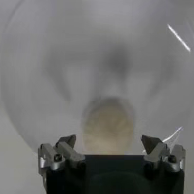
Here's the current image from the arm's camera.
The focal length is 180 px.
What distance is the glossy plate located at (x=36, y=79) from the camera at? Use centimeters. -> About 28.0 cm.
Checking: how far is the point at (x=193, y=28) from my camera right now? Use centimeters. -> About 30.9 cm.
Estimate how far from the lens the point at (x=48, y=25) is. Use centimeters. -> About 26.9 cm.
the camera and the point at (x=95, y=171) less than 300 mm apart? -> Yes.
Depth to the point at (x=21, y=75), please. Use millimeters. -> About 272 mm.
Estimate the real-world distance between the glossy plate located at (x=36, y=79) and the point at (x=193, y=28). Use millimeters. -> About 287 mm.
